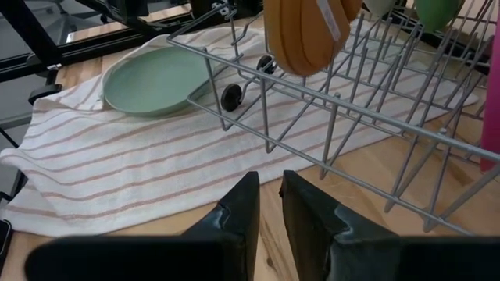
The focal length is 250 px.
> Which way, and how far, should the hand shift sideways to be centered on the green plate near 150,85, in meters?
left: 0.199 metres
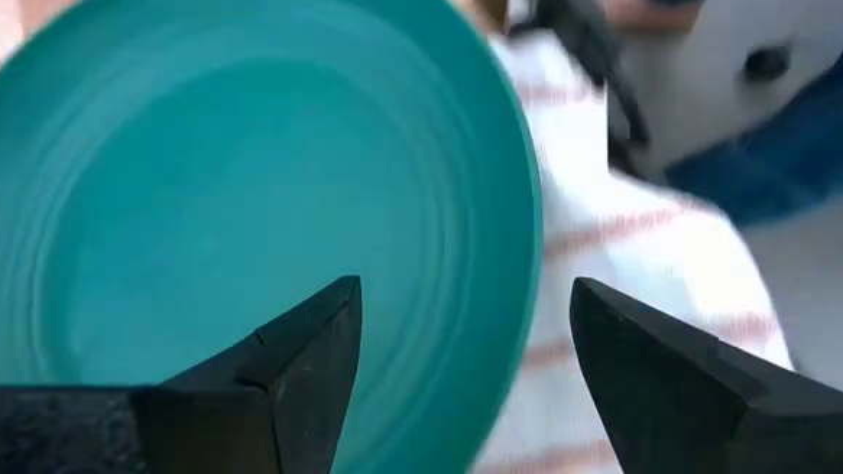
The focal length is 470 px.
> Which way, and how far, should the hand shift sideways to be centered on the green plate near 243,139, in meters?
left: 0.085 metres
